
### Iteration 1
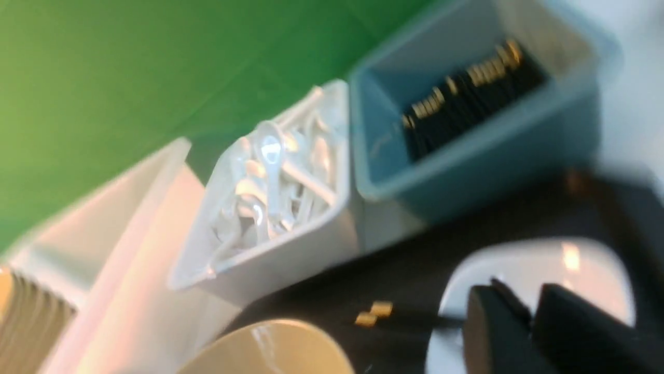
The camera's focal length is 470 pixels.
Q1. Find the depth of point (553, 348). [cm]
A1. 9.9 cm.


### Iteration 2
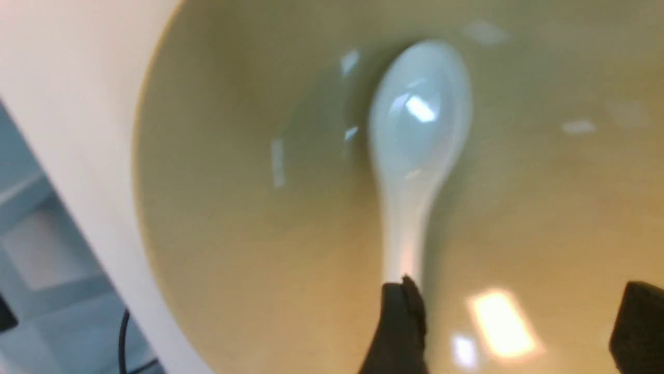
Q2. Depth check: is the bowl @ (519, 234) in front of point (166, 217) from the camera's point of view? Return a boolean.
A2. False

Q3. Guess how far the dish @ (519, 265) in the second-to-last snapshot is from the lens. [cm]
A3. 36.1 cm.

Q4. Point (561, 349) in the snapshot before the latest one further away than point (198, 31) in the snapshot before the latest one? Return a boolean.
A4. False

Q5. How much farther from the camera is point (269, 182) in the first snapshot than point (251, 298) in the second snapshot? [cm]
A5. 35.4 cm.

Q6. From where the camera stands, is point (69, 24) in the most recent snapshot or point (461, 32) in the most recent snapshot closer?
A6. Point (461, 32) in the most recent snapshot.

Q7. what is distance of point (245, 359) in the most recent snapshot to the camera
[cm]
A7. 20.1 cm.

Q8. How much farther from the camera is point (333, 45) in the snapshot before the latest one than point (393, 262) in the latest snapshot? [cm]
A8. 42.1 cm.

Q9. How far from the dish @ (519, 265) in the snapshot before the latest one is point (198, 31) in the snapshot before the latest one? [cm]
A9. 50.6 cm.

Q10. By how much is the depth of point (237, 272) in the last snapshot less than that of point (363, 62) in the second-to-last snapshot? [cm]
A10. 43.7 cm.

